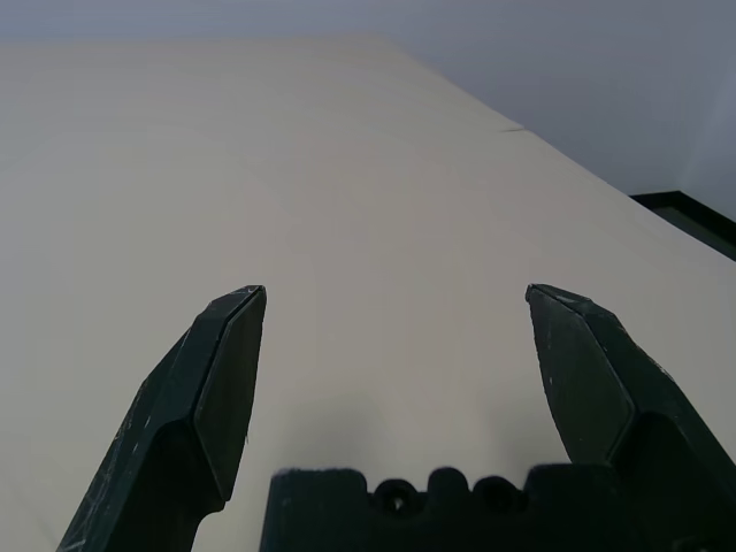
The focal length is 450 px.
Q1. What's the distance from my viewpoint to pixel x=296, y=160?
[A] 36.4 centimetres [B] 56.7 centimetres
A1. A

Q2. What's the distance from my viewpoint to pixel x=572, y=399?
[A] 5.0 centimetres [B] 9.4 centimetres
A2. B

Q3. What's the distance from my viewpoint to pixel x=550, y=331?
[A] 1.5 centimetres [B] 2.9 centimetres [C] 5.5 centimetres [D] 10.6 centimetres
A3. D

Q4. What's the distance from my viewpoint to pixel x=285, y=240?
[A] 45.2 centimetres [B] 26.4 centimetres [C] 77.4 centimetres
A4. B

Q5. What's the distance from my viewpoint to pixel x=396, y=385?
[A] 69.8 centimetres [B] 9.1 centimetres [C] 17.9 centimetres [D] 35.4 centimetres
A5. C

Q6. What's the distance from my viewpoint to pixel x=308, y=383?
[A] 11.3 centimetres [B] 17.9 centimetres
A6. B

